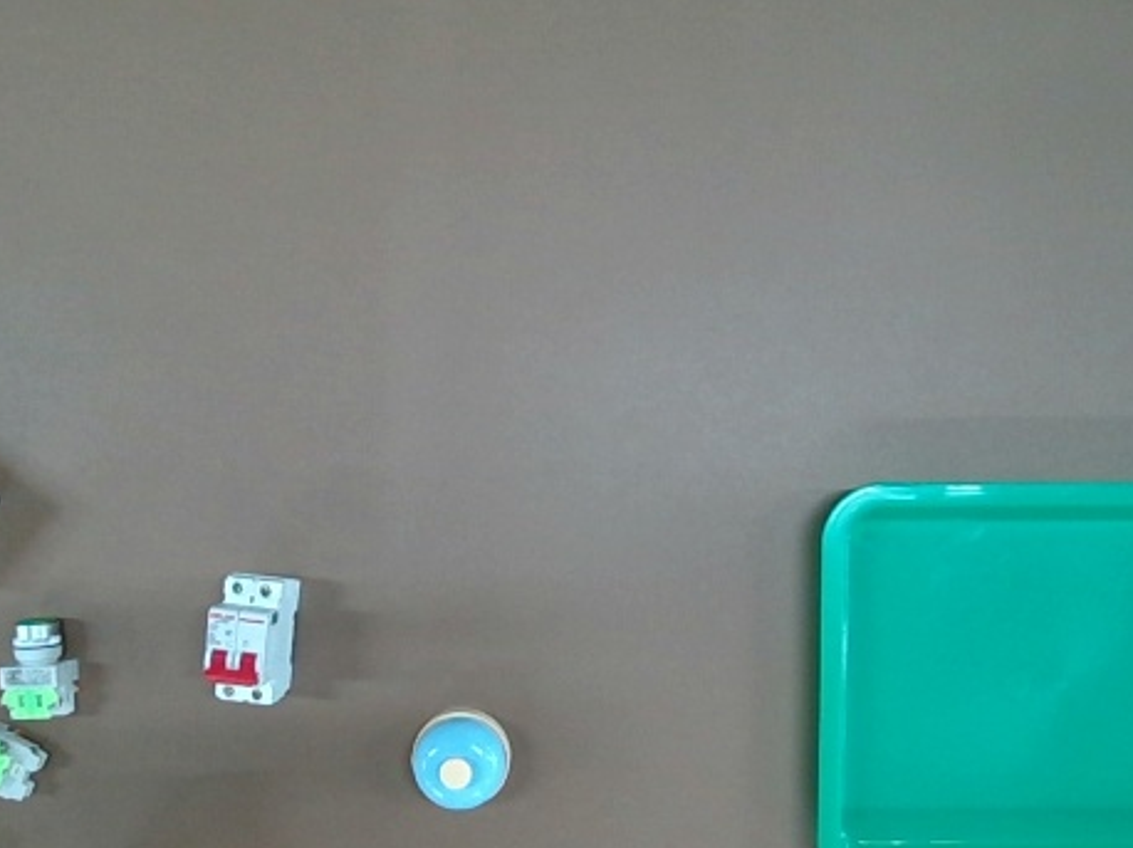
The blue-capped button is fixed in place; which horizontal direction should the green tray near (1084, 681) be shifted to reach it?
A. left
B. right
A.

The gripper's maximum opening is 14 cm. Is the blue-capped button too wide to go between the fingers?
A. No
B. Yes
A.

